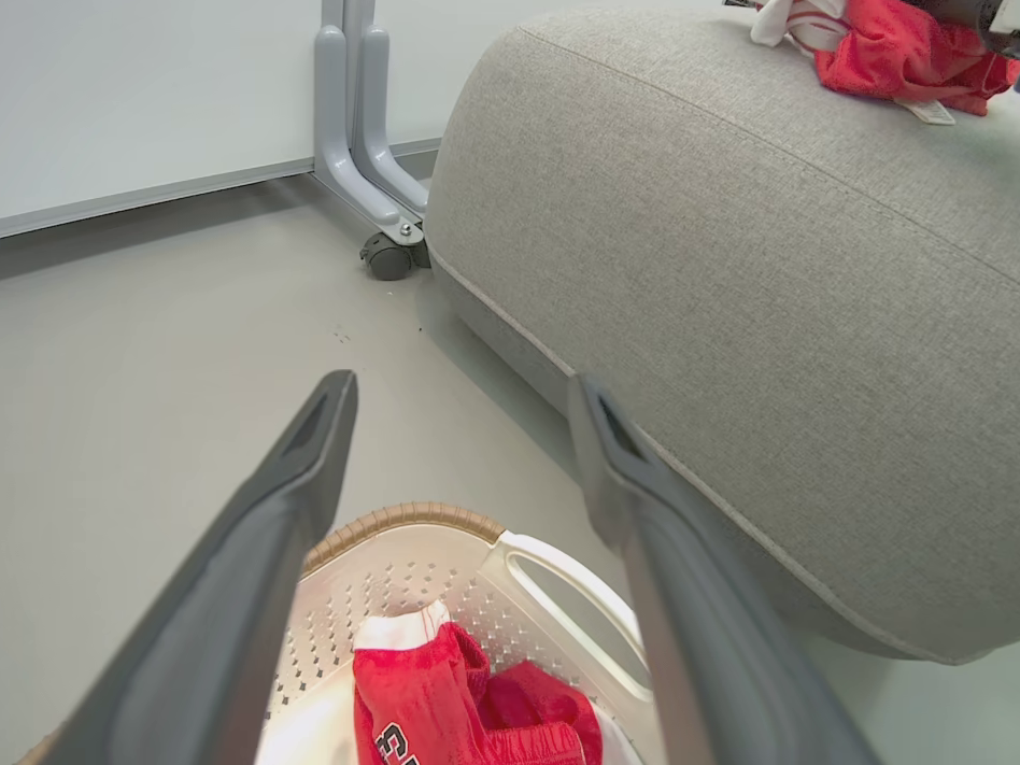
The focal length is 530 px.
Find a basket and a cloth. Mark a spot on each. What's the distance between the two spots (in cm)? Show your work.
Basket: pixel (420, 553), depth ≈ 31.3 cm
Cloth: pixel (443, 714), depth ≈ 27.5 cm
Gap in the image plane ≈ 7.5 cm
Depth gap = 31.3 − 27.5 = 3.8 cm
Total distance = √(gap in the image plane² + depth gap²) = √(7.5² + 3.8²) = 8.4 cm
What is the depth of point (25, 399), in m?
0.459
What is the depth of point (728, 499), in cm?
37.2
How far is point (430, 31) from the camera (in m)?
0.702
